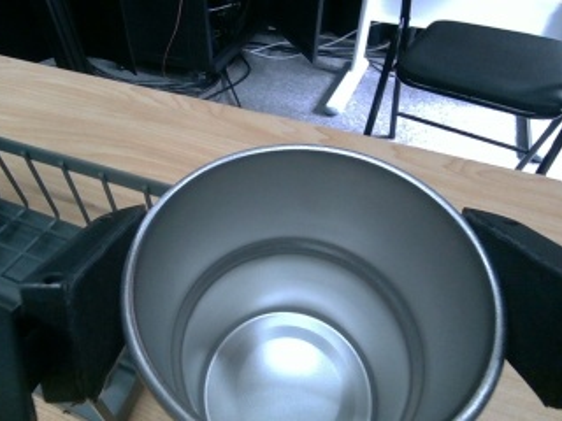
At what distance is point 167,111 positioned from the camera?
0.423 m

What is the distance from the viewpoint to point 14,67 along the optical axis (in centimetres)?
48.7

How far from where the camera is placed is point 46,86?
0.455 meters

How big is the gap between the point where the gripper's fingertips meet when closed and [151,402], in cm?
15.8

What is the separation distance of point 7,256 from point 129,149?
17.4 centimetres

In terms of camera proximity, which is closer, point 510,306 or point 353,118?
point 510,306

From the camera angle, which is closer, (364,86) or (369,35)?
(364,86)

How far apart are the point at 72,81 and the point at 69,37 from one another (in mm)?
1119

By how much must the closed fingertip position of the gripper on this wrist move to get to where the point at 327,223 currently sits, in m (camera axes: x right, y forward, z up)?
(0.010, -0.008, 0.003)

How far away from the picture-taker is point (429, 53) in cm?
93.0

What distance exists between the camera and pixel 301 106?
159.3 cm

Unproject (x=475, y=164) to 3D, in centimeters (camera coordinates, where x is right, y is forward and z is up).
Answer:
(18.4, 37.1, 4.4)

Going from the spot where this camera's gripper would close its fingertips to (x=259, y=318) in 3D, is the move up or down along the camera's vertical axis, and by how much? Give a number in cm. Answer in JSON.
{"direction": "down", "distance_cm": 2.7}

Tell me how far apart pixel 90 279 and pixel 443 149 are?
1.477 metres

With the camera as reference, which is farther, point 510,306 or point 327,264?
point 327,264

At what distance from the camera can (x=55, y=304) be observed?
0.058m

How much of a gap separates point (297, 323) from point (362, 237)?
37 mm

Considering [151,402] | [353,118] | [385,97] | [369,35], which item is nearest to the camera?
[151,402]

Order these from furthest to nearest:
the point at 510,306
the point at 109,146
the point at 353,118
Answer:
the point at 353,118 → the point at 109,146 → the point at 510,306

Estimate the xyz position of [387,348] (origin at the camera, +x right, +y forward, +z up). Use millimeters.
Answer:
(28, 104, -37)

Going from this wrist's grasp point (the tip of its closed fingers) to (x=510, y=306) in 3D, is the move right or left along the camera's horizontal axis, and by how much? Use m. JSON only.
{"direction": "right", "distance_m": 0.043}

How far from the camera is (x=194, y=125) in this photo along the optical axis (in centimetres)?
40.4

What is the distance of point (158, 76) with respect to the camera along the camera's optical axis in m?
1.702

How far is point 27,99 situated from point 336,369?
0.484 meters

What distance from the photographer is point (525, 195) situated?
34.1 cm

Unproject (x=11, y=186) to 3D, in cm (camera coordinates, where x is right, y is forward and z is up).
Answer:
(-24.0, 32.6, 2.1)

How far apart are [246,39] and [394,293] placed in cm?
195.7
